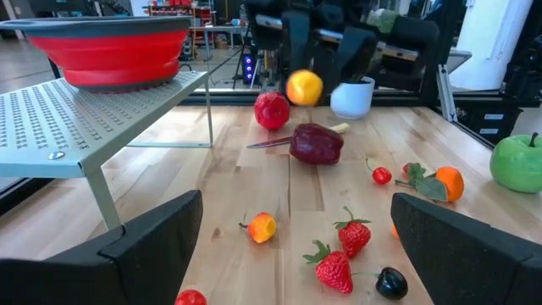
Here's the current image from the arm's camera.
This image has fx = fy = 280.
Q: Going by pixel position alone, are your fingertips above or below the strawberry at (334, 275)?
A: Above.
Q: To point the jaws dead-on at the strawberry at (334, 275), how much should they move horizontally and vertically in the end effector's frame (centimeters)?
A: Right 4.2 cm, down 12.3 cm.
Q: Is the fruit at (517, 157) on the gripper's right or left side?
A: Right.
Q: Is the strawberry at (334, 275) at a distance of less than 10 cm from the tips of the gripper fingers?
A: No.
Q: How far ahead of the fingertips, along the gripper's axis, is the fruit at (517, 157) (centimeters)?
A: 25.1 cm.
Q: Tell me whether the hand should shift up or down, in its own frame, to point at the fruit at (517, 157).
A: Down.
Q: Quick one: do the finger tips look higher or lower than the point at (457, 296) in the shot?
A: Higher.
